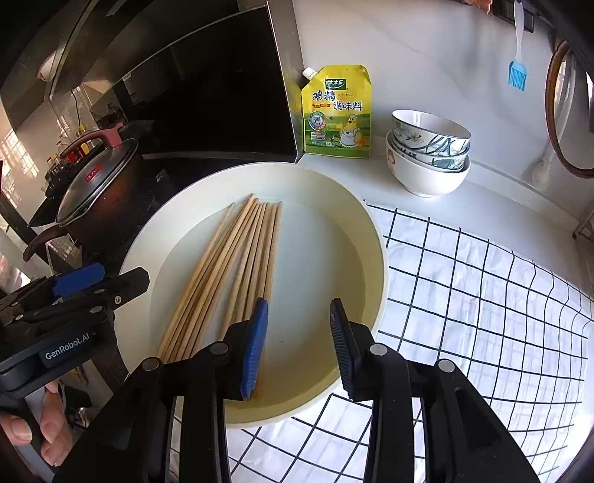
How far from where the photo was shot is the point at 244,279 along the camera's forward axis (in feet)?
0.792

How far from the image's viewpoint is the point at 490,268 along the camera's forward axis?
22.0cm

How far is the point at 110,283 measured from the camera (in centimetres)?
10.3

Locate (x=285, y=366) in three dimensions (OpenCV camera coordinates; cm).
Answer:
(-1.1, 10.3, 19.0)

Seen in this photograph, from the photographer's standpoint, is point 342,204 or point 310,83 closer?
point 342,204

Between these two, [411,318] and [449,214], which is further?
[449,214]

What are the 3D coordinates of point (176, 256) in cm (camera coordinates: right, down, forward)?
(-16.6, 0.4, 28.1)

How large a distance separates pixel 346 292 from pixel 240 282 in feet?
0.367

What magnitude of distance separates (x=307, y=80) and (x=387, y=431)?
18.09 inches

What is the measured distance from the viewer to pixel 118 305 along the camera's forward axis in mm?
105

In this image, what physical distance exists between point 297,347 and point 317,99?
0.382 m

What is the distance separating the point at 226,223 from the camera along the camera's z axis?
0.297m

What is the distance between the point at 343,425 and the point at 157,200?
1.297 feet

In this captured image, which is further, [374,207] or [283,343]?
[374,207]

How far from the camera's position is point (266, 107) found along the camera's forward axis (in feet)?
1.064

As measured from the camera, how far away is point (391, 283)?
24.4cm

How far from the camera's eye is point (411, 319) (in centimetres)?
21.6

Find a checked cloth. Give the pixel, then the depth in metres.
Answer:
(483, 297), 0.210 metres
